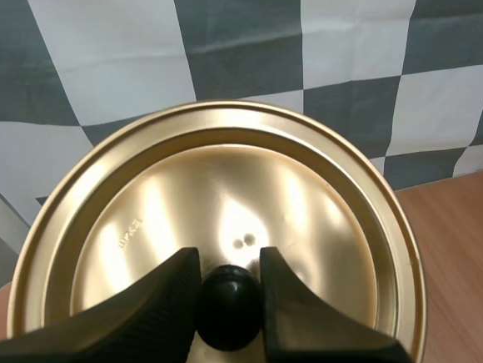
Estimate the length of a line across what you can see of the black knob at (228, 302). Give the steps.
Physical size ~ 2.9 cm
Endpoints: (228, 265), (228, 350)
Apparent size = 350 - 265 = 85 px
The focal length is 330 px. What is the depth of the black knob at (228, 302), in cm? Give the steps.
Depth = focal length * physical size / apparent size = 330 * 2.9 / 85 = 11.3 cm
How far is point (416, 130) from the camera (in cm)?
54.8
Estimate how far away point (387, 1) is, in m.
0.43
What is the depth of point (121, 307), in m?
0.07
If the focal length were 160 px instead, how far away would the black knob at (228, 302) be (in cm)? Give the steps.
Depth = focal length * physical size / apparent size = 160 * 2.9 / 85 = 5.5 cm
